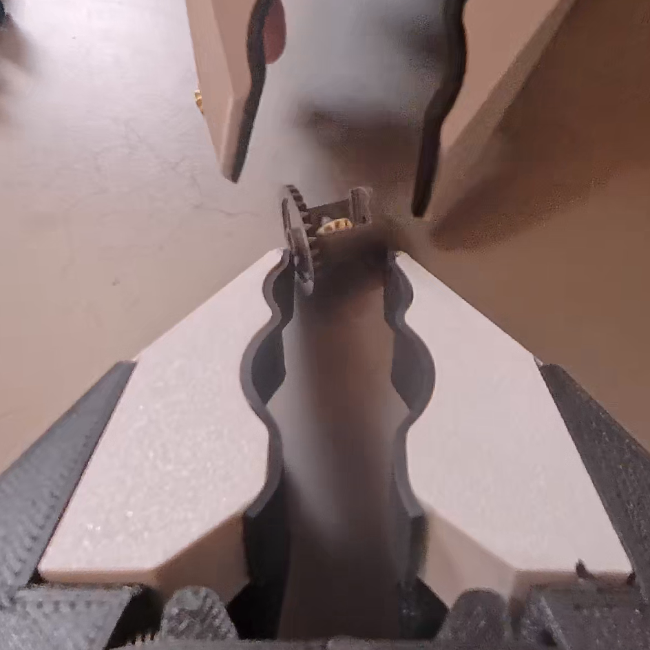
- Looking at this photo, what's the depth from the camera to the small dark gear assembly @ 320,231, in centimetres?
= 13.8
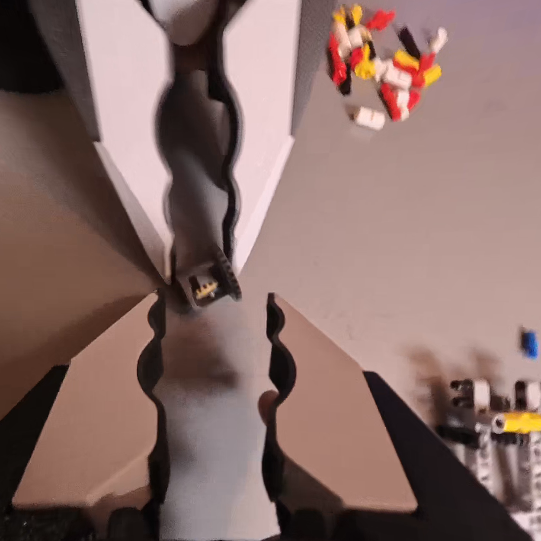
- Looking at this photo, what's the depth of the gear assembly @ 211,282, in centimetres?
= 15.6
